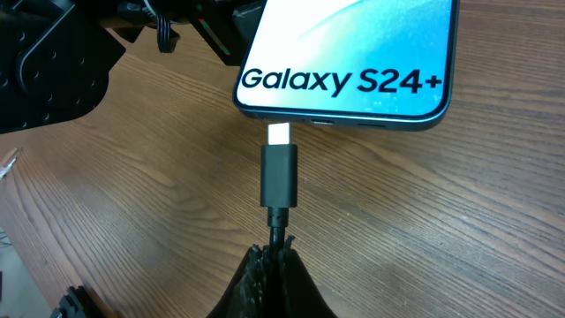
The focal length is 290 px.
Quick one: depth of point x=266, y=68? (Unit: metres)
It's about 0.107 m away.
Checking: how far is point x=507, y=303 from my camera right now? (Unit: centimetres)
About 23.8 cm.
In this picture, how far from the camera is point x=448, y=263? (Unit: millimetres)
About 263 mm from the camera.
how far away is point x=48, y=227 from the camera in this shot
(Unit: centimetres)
The depth is 51.3 cm.
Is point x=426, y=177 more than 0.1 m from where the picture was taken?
yep
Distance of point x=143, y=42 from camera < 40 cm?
nope
